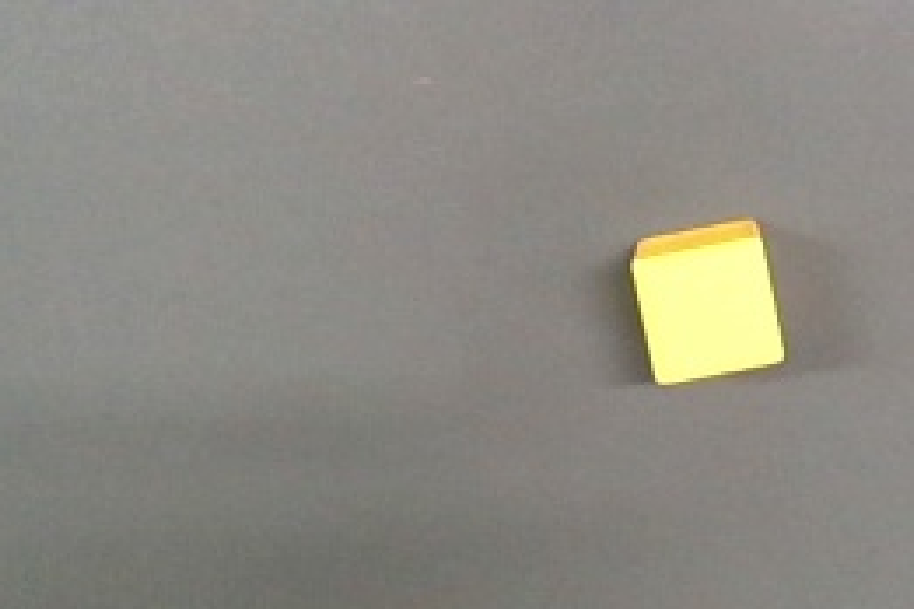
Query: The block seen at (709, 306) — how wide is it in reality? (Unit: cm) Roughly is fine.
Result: Around 5 cm.
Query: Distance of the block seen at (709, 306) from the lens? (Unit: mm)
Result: Around 520 mm.
